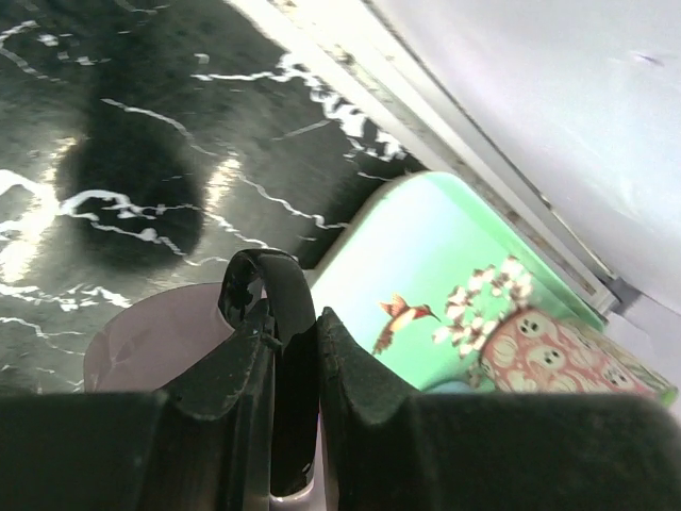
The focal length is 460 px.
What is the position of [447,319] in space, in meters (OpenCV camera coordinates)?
(0.089, 0.054, 0.396)

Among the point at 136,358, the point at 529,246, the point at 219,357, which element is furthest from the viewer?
the point at 529,246

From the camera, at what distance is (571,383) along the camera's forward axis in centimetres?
38.8

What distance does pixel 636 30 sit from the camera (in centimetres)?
13.2

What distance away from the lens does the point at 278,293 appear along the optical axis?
0.125 metres

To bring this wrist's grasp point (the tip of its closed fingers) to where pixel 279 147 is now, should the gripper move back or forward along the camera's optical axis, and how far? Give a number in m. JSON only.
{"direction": "forward", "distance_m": 0.086}

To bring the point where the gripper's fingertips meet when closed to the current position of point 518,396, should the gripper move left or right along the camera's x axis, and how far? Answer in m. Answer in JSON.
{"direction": "right", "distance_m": 0.028}

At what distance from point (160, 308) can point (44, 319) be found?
0.104 m

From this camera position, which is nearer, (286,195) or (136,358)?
(136,358)

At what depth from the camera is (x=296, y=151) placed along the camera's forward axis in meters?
0.240

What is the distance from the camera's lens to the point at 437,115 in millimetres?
306

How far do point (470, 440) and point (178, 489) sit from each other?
1.10 inches

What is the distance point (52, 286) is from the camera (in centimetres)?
21.0

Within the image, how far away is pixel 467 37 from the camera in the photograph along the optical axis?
0.700 feet

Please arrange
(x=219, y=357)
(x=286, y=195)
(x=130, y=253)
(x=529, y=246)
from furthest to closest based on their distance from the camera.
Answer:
(x=529, y=246) → (x=286, y=195) → (x=130, y=253) → (x=219, y=357)

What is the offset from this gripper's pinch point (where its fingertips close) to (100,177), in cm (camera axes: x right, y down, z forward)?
(-9.2, -5.4, 4.7)

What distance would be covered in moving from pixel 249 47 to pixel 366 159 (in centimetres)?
9.4

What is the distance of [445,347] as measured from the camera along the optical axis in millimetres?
418

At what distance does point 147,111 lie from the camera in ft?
0.630

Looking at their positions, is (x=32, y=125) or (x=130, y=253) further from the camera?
(x=130, y=253)

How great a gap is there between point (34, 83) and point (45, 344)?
0.130 m

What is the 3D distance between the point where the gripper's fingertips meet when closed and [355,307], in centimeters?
18.0

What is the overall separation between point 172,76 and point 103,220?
74 millimetres

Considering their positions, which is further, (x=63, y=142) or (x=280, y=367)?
(x=63, y=142)

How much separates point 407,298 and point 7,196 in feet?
0.856

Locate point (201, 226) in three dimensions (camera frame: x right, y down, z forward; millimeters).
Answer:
(-72, -15, 235)

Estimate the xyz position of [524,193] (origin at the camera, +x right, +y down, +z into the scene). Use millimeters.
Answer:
(158, -54, 411)
